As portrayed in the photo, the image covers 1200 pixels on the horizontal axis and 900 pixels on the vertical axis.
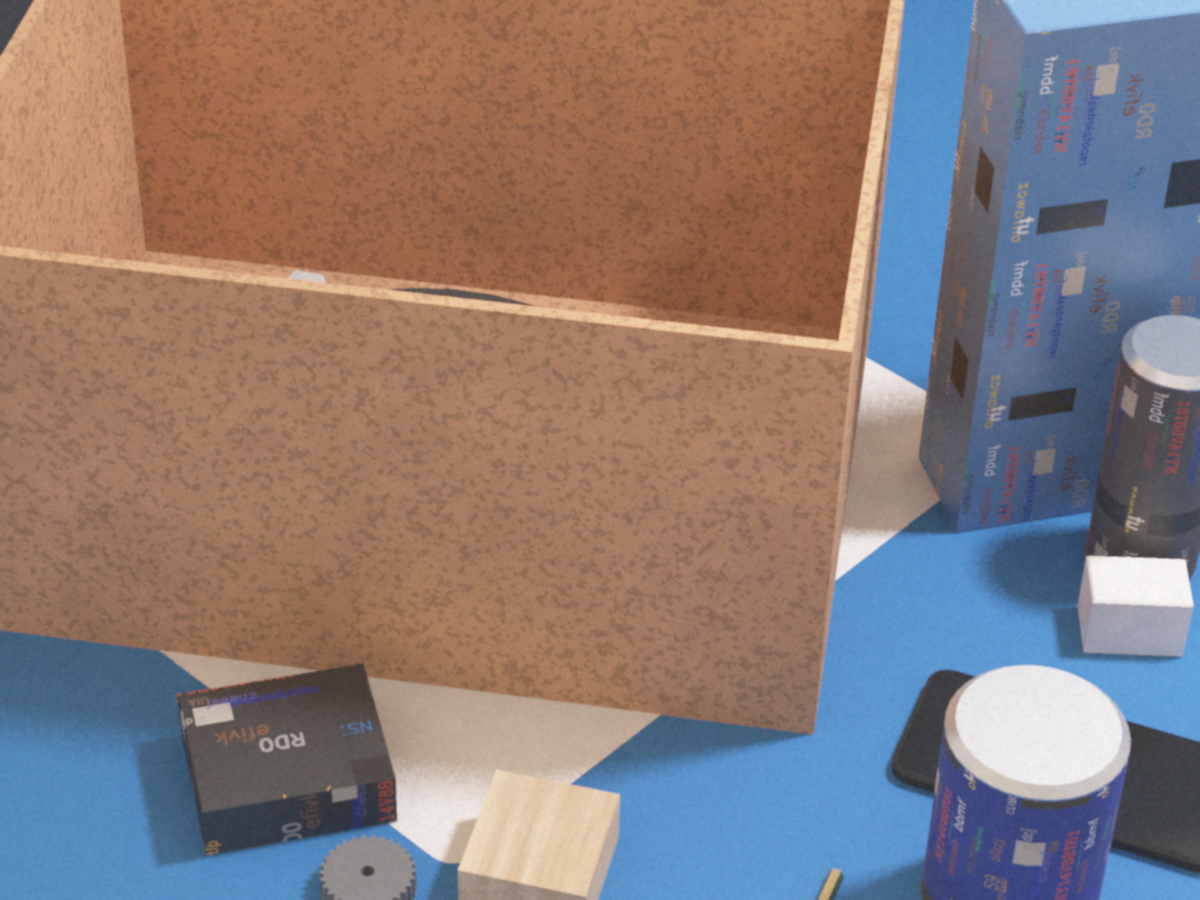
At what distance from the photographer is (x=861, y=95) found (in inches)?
54.88

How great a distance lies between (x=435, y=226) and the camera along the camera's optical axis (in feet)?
4.881

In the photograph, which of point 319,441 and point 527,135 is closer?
point 319,441

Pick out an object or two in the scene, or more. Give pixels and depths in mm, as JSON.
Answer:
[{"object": "block", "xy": [539, 841], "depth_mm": 1179}]

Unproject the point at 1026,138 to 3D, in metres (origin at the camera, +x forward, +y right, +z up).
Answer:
(1.224, 0.185, 0.135)

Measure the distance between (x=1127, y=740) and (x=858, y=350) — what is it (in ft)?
0.739

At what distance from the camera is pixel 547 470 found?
1.191 m

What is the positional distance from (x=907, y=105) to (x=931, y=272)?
0.164 m

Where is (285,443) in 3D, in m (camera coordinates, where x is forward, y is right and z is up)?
(1.205, -0.135, 0.003)

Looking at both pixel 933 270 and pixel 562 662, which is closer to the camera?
pixel 562 662

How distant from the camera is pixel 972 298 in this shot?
51.21 inches

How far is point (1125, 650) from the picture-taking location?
51.50 inches

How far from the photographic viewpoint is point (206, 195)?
1498mm

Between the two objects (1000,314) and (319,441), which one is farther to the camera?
(1000,314)

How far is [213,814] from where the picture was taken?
119.0 cm

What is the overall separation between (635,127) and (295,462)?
312 millimetres

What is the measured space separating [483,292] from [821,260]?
0.183 meters

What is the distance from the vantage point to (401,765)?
1.248m
